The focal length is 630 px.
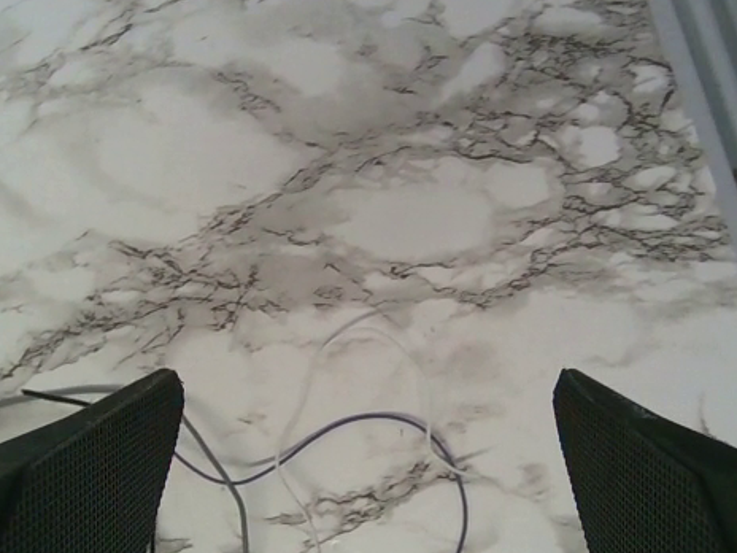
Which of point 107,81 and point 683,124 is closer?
point 683,124

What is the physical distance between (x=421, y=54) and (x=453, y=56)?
17 millimetres

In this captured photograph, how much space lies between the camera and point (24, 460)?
8.9 centimetres

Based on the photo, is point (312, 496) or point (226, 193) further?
point (226, 193)

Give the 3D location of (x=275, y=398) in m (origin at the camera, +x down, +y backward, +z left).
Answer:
(0.061, -0.309, 0.046)

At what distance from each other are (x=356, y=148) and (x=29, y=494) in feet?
0.862

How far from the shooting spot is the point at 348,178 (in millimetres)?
323

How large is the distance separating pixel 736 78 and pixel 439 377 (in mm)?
223

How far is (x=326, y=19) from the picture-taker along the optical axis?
33.7 centimetres

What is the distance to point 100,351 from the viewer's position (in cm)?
31.8

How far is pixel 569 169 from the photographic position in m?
0.318

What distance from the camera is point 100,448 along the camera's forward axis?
106mm

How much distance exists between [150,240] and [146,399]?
0.699ft

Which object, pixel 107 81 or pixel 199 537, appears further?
pixel 107 81

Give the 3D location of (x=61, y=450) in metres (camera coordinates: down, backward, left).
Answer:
(0.026, -0.094, 0.047)

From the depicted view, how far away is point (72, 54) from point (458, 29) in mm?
207

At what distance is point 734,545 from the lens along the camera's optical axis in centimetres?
7.4

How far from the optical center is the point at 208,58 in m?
0.337

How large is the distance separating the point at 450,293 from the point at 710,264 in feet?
0.427

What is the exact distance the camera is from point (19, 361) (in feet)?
1.049

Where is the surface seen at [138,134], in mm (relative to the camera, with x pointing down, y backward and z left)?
(-75, -333, 121)
